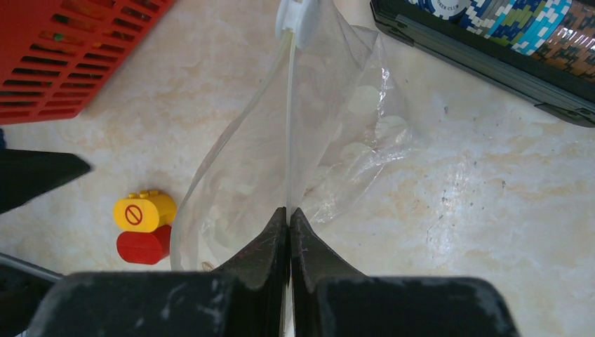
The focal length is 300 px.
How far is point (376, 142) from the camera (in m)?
0.292
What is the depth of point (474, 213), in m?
0.281
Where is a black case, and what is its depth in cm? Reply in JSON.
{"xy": [556, 91], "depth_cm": 21.2}
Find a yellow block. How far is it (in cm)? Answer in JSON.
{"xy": [143, 212], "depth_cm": 33.8}
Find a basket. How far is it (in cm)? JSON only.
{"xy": [69, 38], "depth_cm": 27.0}
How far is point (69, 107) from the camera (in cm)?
34.5
